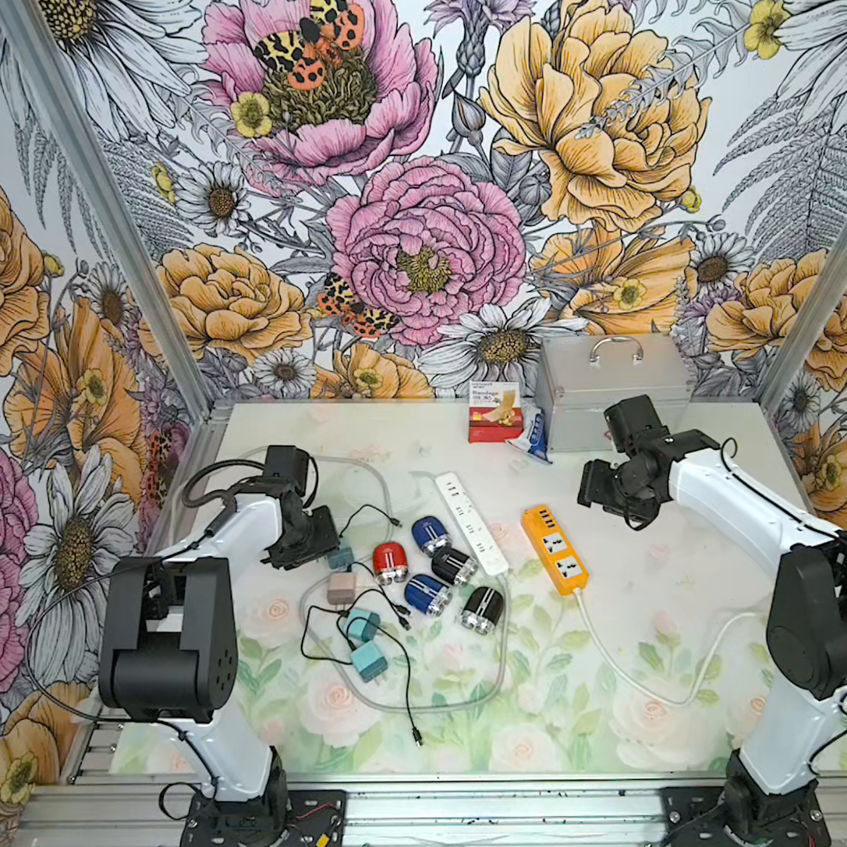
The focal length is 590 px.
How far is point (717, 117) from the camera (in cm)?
85.7
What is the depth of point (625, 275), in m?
1.053
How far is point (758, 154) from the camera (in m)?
0.895
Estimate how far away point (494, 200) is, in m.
0.947
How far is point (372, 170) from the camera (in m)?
0.914
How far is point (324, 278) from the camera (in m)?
1.054
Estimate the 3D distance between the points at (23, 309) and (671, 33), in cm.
91.6
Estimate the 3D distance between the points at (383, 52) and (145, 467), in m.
0.775
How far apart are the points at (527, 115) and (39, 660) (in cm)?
101.1
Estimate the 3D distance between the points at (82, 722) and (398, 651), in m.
0.464
